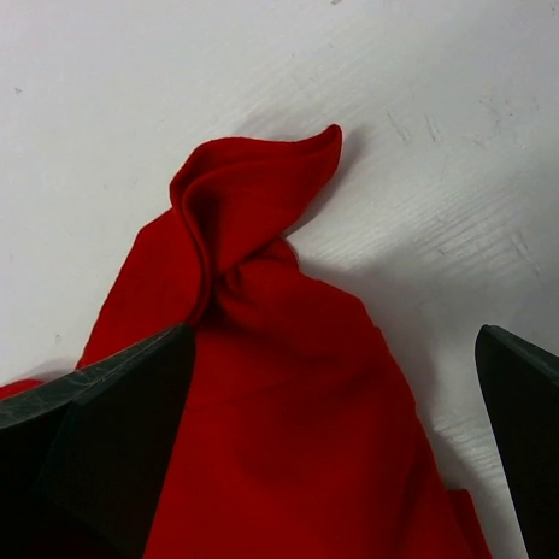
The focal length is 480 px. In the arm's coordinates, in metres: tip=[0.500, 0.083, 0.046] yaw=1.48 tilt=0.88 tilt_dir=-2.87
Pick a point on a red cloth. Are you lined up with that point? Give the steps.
Red cloth: at (304, 459)
Going straight down, the gripper lands at: (352, 316)
Error right in the image: about -0.015 m
Error up in the image: about -0.053 m
Image right, in the arm's axes = (cos(yaw), sin(yaw)) = (cos(1.48), sin(1.48)) = (0.091, 0.996)
Image up, in the arm's axes = (-sin(yaw), cos(yaw)) = (-0.996, 0.091)
Move = error right * image right + error up * image up = -0.015 * (0.091, 0.996) + (-0.053) * (-0.996, 0.091) = (0.051, -0.020) m
Goal = tip + move = (0.500, 0.083) + (0.051, -0.020) = (0.551, 0.063) m
Distance to move = sqrt(0.051^2 + (-0.020)^2) = 0.055 m
Lined up (within 0.02 m)? 0.055 >= 0.02, so no
